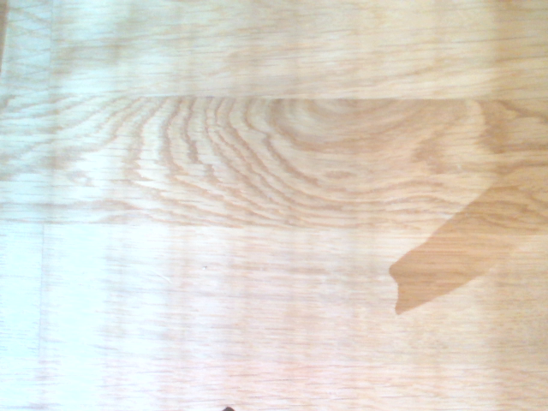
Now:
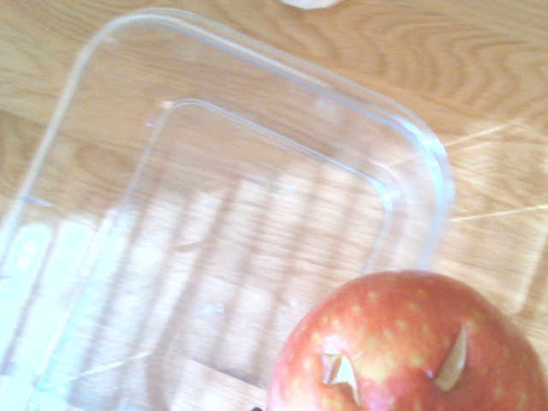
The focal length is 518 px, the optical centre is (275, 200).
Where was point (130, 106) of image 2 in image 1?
out of view
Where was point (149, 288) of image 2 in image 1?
out of view
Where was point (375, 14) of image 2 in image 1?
out of view
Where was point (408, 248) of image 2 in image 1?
out of view
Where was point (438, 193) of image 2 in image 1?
out of view
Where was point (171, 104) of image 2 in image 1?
out of view
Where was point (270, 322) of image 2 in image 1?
out of view
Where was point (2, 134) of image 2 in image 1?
out of view
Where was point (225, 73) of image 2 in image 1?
out of view
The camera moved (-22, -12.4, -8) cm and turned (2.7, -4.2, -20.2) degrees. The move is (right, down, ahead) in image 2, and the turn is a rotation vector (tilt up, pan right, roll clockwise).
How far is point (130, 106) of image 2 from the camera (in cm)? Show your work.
Same point in image 1: out of view, so can't triangulate
Estimated depth ≈ 32.2 cm
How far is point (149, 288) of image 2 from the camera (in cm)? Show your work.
Same point in image 1: out of view, so can't triangulate
Estimated depth ≈ 31.1 cm
